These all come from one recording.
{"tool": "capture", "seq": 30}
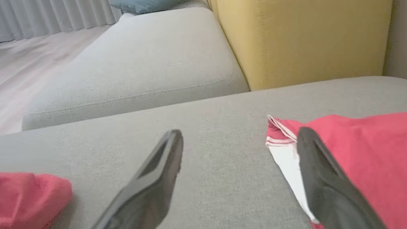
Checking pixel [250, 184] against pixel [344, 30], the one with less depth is pixel [250, 184].
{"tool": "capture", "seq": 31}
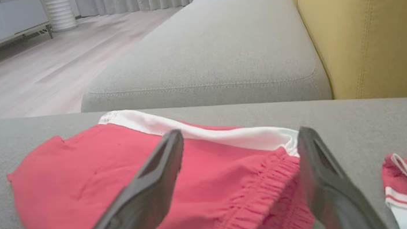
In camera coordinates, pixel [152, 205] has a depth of 81 millimetres.
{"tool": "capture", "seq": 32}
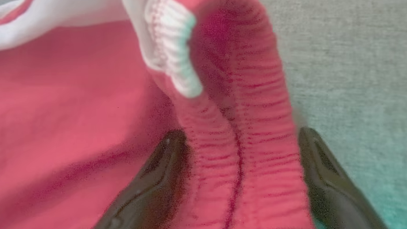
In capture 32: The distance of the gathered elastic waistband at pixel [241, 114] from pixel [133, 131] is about 39 millimetres.
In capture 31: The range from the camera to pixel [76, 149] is 305 millimetres.
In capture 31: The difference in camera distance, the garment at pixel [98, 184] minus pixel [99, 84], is -429 millimetres.
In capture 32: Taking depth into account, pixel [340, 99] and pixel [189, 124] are 55 millimetres apart.
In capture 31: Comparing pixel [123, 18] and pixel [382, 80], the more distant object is pixel [123, 18].
